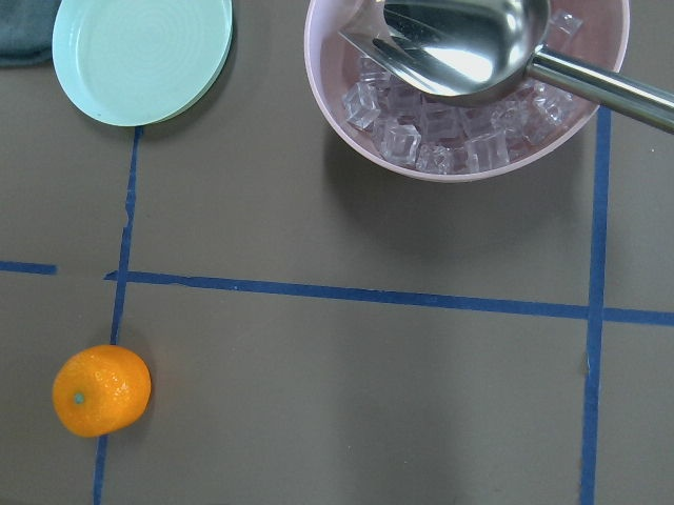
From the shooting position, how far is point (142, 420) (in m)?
0.43

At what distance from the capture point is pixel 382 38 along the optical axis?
0.36 meters

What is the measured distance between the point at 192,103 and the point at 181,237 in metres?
0.12

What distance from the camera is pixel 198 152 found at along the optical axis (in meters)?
0.45

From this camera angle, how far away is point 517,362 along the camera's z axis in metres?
0.37

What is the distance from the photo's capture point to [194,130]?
0.45 metres

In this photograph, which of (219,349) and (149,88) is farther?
(149,88)

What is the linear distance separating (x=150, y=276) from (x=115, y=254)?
0.04 meters

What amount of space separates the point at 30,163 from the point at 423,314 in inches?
16.22

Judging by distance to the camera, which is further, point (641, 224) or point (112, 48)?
point (112, 48)

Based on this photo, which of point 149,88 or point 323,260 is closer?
point 323,260

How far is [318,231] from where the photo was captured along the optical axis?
1.364ft

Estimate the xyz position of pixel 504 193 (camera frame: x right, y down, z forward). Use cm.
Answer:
(13.2, -4.6, 38.6)

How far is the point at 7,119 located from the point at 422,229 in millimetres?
435

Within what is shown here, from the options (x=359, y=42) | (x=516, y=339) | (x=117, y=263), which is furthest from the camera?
(x=117, y=263)

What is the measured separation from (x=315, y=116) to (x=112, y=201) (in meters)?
0.21

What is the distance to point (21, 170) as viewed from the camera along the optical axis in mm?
486

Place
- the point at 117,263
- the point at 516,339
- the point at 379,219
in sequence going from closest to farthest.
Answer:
the point at 516,339 → the point at 379,219 → the point at 117,263

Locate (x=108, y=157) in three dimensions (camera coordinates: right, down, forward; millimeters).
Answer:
(-220, -90, 466)

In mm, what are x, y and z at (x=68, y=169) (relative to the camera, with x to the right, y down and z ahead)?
(-263, -79, 474)

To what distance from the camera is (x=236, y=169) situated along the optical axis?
43.7 cm

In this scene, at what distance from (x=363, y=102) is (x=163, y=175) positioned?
0.676ft

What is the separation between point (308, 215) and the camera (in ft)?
1.38
